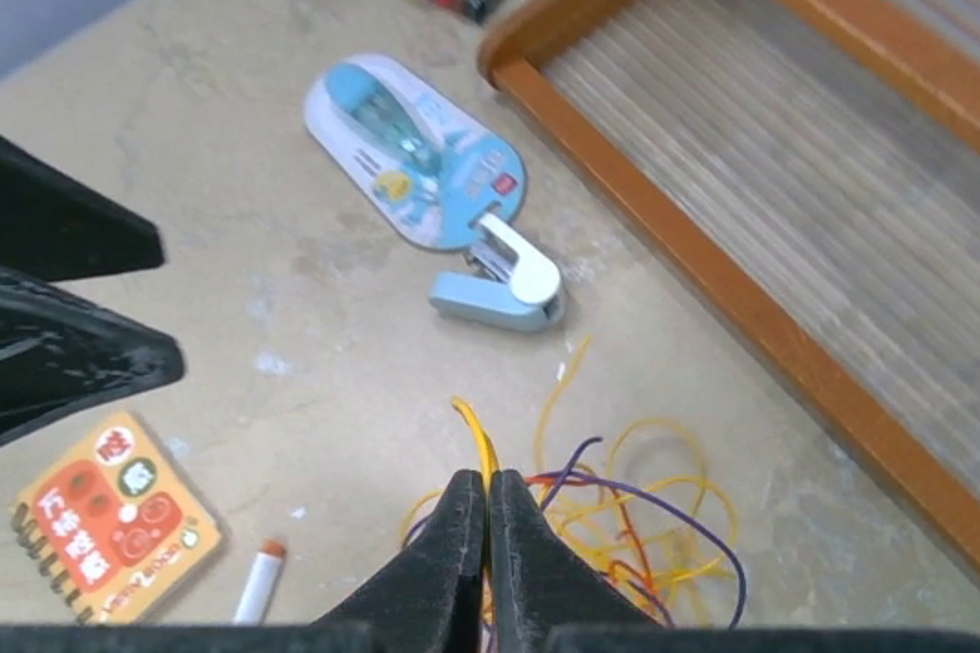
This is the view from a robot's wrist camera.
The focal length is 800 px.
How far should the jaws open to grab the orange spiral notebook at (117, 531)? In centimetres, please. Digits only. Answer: 8.4
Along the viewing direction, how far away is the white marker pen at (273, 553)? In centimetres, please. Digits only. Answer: 39.3
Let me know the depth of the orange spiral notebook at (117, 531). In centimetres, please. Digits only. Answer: 41.0
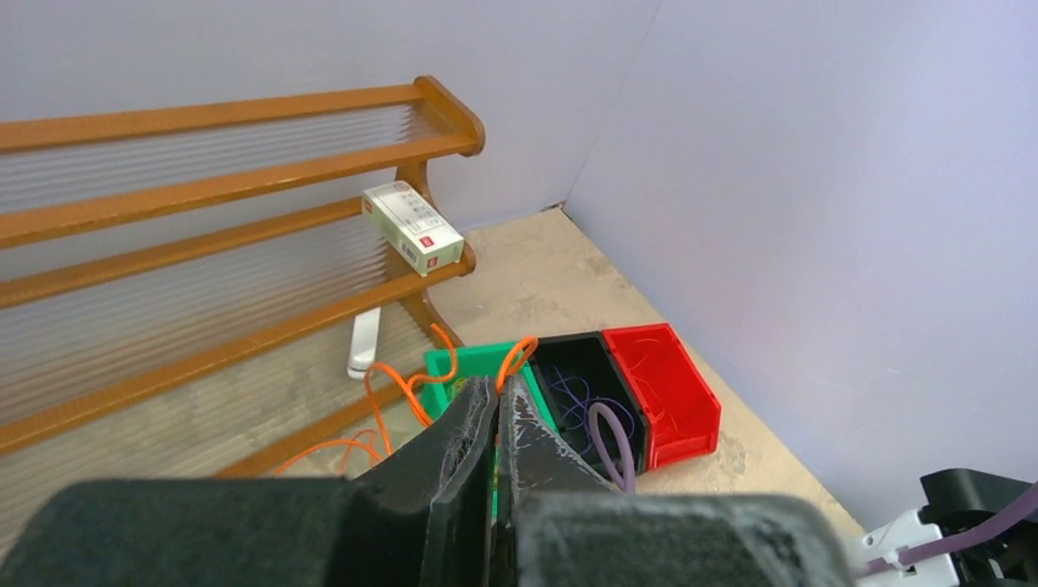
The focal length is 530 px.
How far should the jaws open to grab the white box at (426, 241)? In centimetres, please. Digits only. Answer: 6.3
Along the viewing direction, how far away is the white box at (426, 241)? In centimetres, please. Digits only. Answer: 54.4
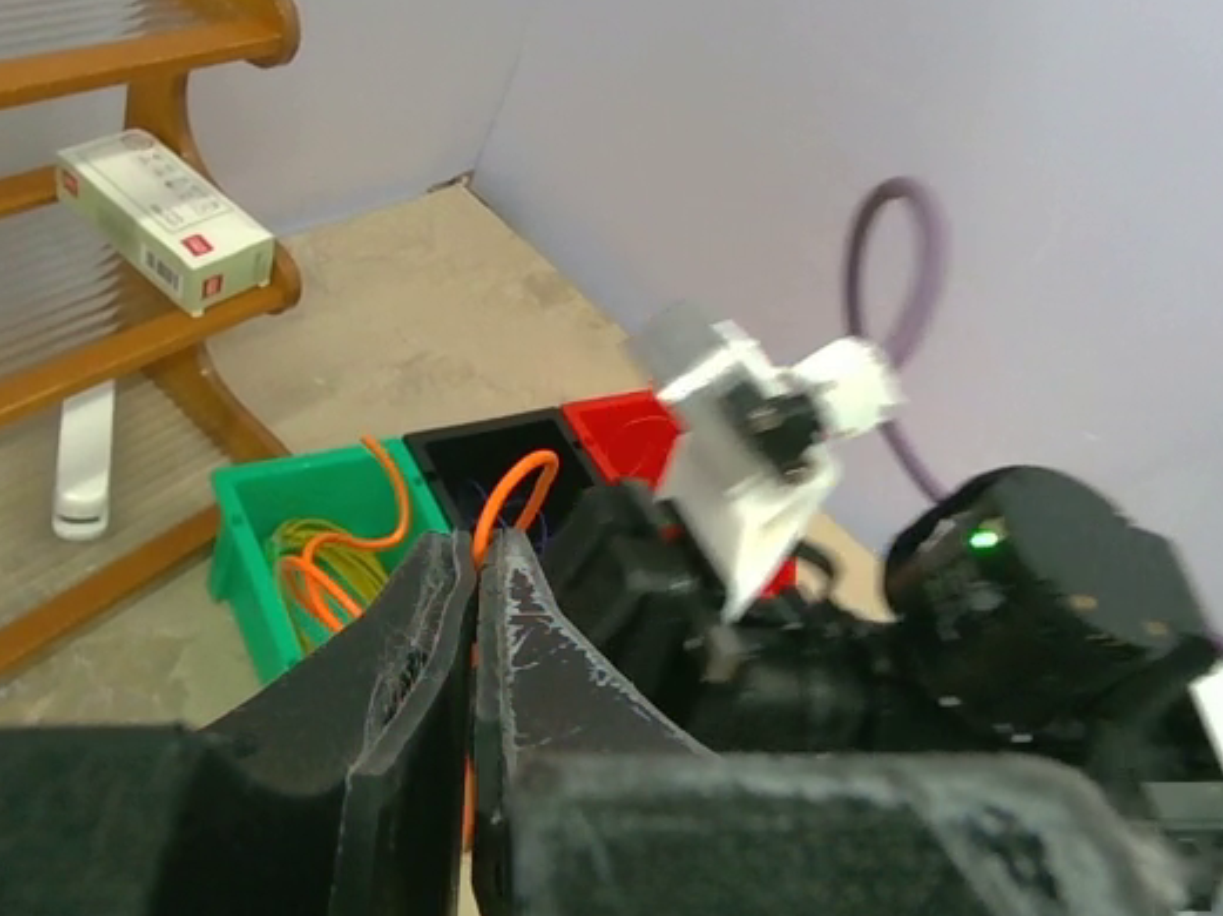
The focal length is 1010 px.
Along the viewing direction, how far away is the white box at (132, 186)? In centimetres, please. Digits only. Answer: 53.0
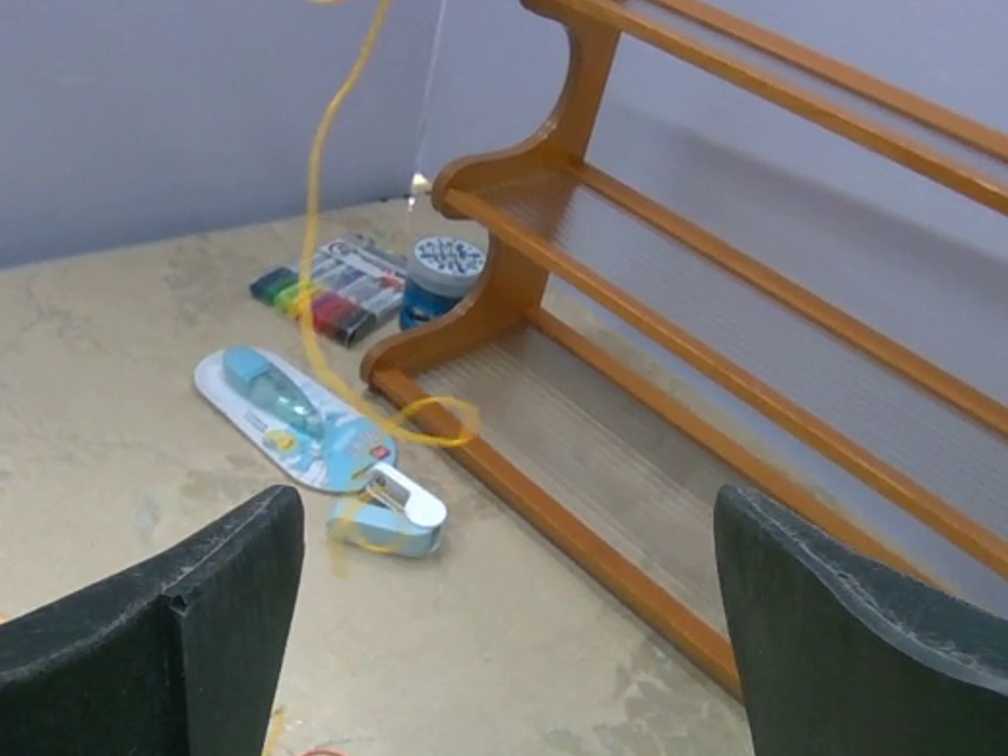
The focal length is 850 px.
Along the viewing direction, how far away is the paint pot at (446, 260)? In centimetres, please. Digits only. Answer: 66.1
